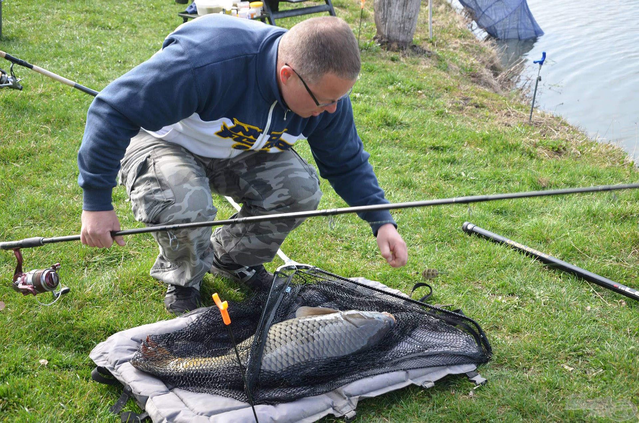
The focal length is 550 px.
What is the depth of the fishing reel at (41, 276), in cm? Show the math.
Edges: (13, 288), (69, 288)
Physical span ≈ 24.5 cm
Apparent span = 69 - 13 = 56 px
Depth = focal length · physical span / apparent span = 550 · 24.5 / 56 = 240.6 cm
